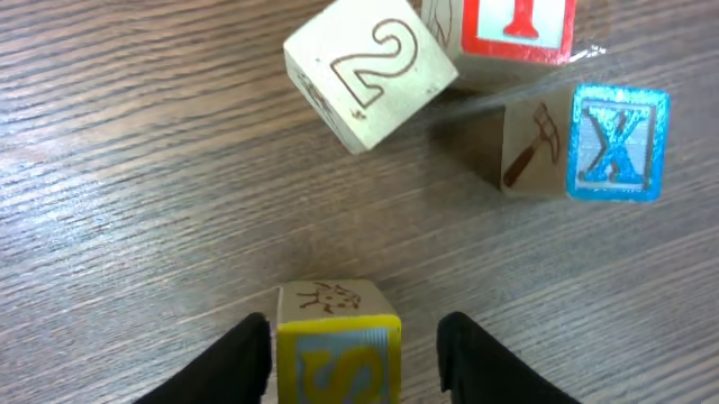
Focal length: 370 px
Query: If someone said the camera shows the blue-faced cube at <585, 132> on the gripper's left, would you disagree or agree?
1) disagree
2) agree
Result: 1)
Query: With zero at the image's left edge, would a horizontal ruler reading at the blue-faced cube at <585, 132> exceed one at the white digit cube at <371, 69>?
1) no
2) yes
Result: 2)
Query: Measuring distance in pixels from the image's bottom edge, which of the blue-faced cube at <585, 132> or the white digit cube at <371, 69> is farther?
1) the blue-faced cube
2) the white digit cube
Result: 2)
